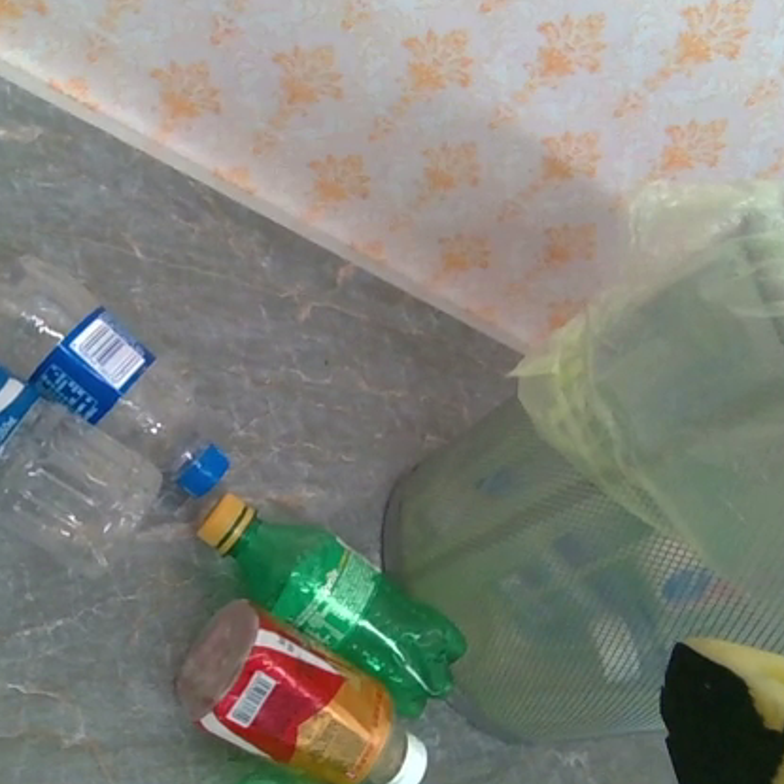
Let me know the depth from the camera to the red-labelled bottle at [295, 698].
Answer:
13.5 inches
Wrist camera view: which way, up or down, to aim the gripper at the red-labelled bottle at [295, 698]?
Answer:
down
